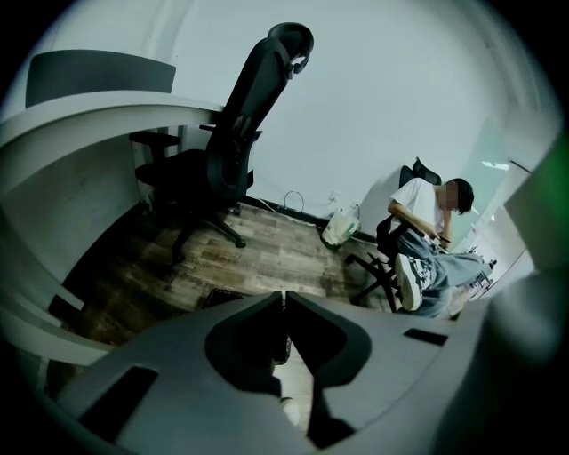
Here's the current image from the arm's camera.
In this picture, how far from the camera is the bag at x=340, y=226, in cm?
Estimated at 106.8 centimetres.
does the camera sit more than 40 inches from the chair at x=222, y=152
No.
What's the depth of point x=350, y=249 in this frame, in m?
1.284 metres.
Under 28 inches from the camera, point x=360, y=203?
No.
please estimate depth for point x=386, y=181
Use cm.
The camera is 105.0 centimetres from point x=386, y=181.
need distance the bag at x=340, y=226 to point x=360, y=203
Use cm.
About 40.1 centimetres, straight-line.
